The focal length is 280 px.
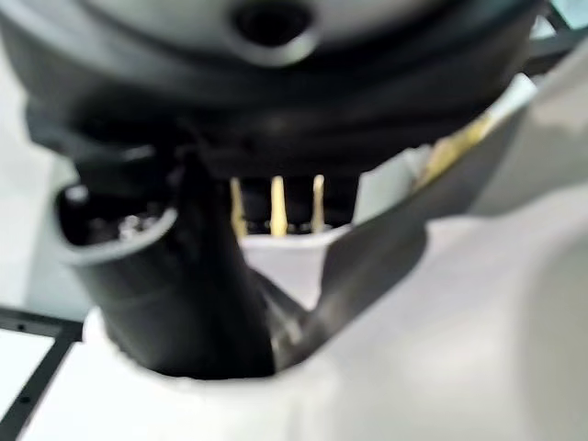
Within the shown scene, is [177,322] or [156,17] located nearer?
[156,17]

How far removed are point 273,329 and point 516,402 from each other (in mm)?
77

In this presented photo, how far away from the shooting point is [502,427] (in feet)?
0.205

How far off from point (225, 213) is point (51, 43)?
0.039 meters

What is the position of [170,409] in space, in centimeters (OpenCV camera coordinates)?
(-2.9, 4.3, 6.6)

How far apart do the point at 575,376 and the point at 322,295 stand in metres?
0.076

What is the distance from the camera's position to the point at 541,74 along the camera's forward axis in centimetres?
26.2

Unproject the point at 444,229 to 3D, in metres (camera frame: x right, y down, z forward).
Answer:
(0.062, 0.000, 0.114)

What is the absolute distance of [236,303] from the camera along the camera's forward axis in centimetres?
7.0

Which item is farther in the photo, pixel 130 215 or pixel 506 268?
pixel 506 268

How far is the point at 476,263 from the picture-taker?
9.9 centimetres

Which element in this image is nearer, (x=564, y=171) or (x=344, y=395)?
(x=344, y=395)

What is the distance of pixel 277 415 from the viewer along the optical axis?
6.4 centimetres

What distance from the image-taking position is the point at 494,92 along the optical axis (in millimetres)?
55

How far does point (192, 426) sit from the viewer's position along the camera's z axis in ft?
0.211

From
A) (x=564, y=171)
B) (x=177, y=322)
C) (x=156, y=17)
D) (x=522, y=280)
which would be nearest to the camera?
(x=156, y=17)

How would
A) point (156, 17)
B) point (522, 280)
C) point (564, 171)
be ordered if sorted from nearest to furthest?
point (156, 17) → point (522, 280) → point (564, 171)

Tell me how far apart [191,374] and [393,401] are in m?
0.052

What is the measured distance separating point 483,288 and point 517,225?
0.125 feet

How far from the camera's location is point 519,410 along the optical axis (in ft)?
0.210

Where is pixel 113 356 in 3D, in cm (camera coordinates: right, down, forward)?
(-4.4, 3.1, 6.7)

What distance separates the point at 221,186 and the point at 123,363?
0.165ft

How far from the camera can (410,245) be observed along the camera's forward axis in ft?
0.365
